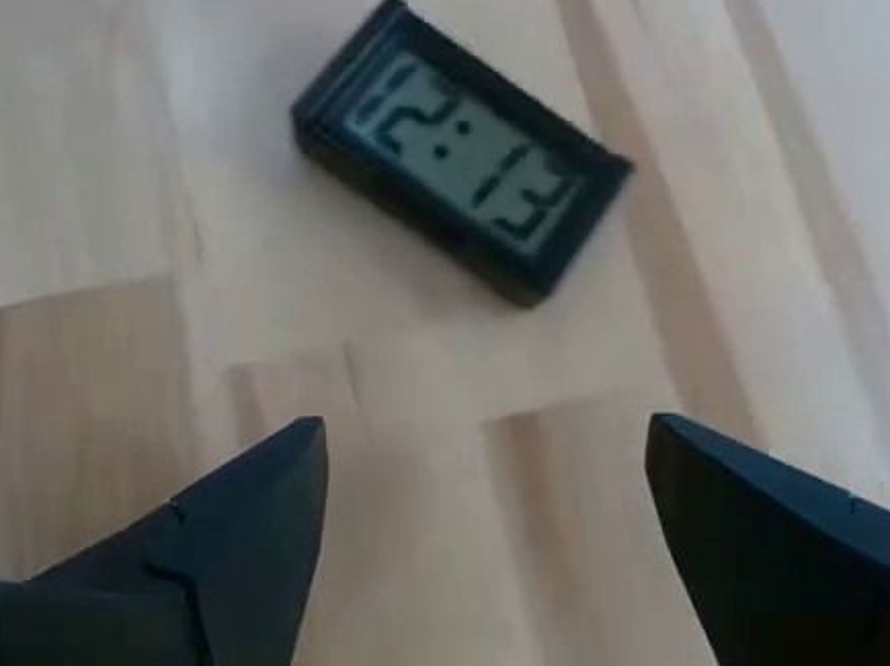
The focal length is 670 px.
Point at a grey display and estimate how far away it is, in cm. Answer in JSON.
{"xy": [472, 158], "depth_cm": 13.1}
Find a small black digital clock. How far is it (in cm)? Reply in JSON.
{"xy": [417, 123], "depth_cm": 13.1}
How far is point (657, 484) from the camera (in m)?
0.103
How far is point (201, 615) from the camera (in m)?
0.061
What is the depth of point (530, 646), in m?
0.126
